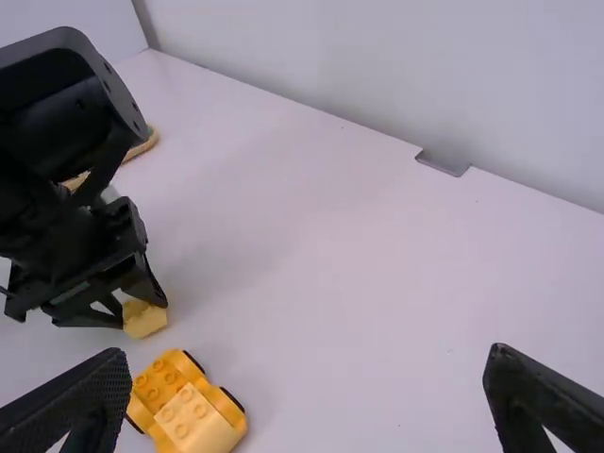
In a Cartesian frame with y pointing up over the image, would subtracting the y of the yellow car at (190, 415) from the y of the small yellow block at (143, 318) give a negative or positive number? positive
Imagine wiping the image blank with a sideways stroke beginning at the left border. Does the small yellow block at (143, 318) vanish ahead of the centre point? yes
